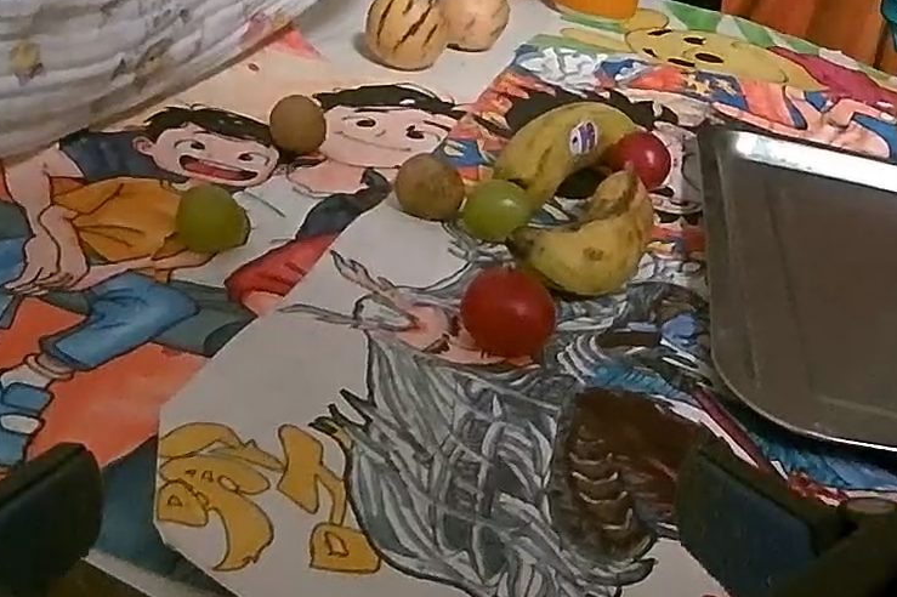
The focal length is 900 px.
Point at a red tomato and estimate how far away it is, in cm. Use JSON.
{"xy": [504, 305], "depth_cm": 29.3}
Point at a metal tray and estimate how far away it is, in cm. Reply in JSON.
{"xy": [881, 305], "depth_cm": 36.3}
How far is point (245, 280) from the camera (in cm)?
32.1
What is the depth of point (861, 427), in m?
0.278
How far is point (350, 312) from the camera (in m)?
0.310
